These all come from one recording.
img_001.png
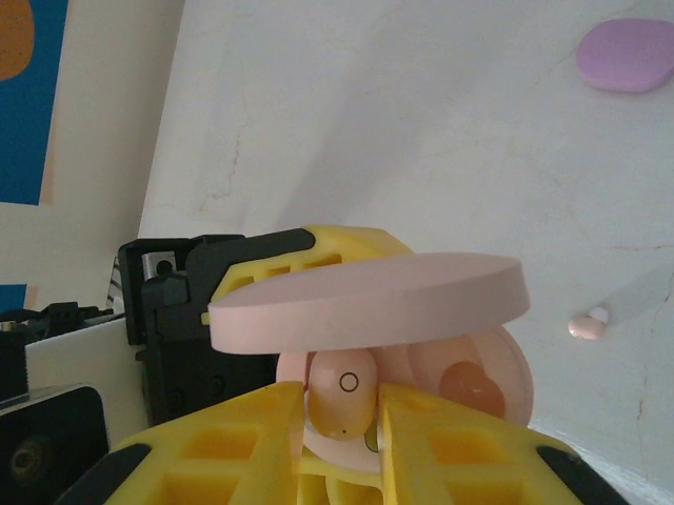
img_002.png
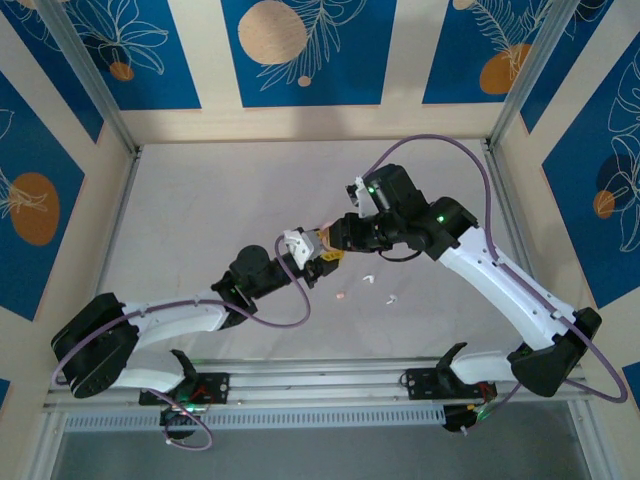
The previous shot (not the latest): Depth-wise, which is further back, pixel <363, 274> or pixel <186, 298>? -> pixel <186, 298>
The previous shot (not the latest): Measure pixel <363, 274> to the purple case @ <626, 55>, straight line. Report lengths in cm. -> 30
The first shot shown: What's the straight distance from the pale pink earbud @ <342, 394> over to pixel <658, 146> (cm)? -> 30
